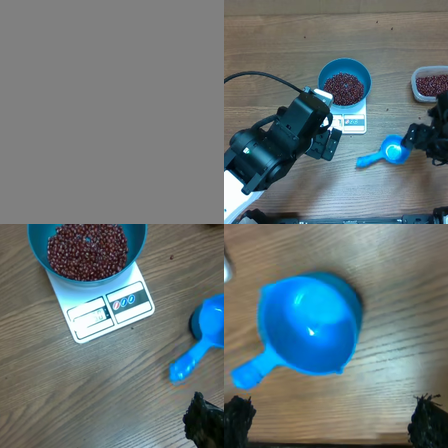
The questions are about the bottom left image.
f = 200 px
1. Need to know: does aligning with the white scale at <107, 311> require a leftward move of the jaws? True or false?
False.
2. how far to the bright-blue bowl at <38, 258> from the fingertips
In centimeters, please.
Approximately 24.0 cm.
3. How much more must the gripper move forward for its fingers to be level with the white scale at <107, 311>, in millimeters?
Approximately 266 mm.
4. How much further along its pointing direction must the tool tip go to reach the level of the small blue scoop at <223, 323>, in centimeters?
Approximately 26.5 cm.
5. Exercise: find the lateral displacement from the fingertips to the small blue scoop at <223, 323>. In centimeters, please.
Right 22.9 cm.
